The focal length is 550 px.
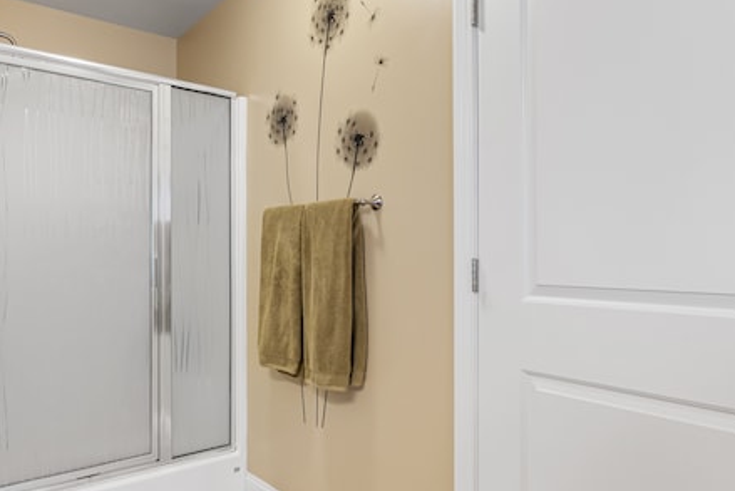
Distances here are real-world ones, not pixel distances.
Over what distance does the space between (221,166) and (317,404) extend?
3.93 feet

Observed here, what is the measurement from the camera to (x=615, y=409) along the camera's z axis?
4.27 ft

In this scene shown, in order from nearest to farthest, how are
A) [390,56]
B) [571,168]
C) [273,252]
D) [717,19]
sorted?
[717,19], [571,168], [390,56], [273,252]

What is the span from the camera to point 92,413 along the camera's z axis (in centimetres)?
216

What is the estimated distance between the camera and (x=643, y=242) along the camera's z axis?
126cm

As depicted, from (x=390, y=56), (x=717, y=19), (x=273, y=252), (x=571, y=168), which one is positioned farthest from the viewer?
(x=273, y=252)

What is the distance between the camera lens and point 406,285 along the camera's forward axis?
5.93 ft

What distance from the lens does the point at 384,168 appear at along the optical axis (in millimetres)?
1875

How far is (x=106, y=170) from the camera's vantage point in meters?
2.22

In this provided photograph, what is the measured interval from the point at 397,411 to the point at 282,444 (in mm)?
755

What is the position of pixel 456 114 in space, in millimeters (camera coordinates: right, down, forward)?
(248, -372, 1613)

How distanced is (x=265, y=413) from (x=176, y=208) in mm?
1010

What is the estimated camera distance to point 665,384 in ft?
4.01

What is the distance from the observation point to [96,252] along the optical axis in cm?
218

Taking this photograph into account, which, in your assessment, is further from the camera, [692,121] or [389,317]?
[389,317]

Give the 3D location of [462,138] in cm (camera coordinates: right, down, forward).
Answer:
(26, -30, 160)

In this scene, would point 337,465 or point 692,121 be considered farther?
point 337,465

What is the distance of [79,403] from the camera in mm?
2129

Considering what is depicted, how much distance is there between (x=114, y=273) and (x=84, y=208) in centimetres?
30

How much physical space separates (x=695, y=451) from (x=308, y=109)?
1.68m

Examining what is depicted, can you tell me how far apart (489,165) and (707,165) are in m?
0.51

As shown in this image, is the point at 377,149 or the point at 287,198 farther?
the point at 287,198

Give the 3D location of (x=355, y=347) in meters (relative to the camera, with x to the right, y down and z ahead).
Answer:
(-0.05, 0.36, 1.94)
